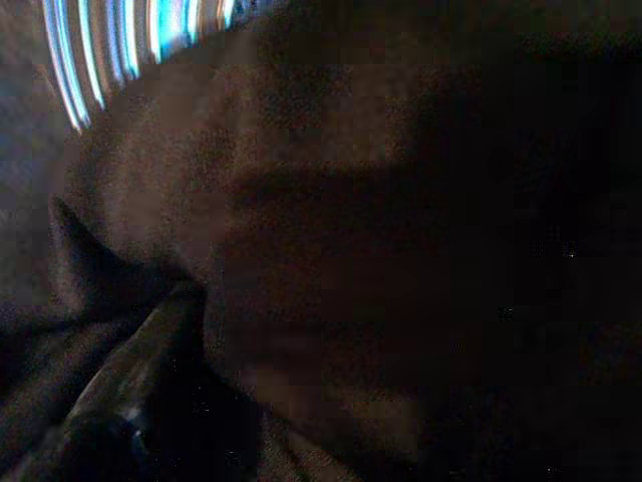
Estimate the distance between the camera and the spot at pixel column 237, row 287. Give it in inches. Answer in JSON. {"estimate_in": 2.6}
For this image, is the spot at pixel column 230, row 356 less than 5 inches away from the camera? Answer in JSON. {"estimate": true}
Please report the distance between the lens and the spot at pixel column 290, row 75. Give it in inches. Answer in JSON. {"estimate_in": 2.4}
